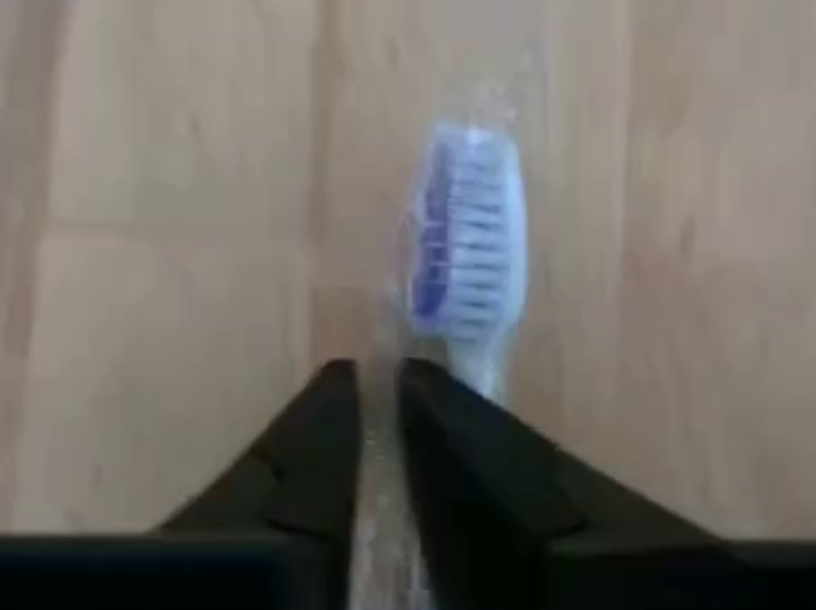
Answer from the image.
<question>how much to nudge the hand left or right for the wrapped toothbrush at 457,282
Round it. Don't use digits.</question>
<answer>Right by one centimetre.</answer>
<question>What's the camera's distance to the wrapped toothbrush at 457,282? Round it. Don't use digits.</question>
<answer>Ten centimetres.</answer>
